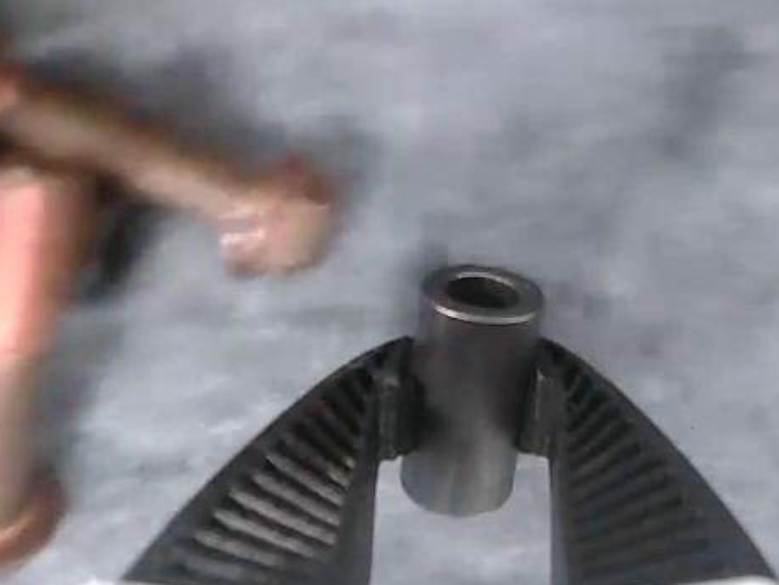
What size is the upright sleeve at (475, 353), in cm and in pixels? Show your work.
Real size ≈ 3.9 cm
Edges: (454, 514), (487, 266)
Apparent size = √((487 − 454)² + (514 − 266)²) = 250 px
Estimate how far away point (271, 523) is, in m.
0.09
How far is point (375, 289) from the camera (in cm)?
13.1
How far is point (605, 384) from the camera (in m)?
0.11
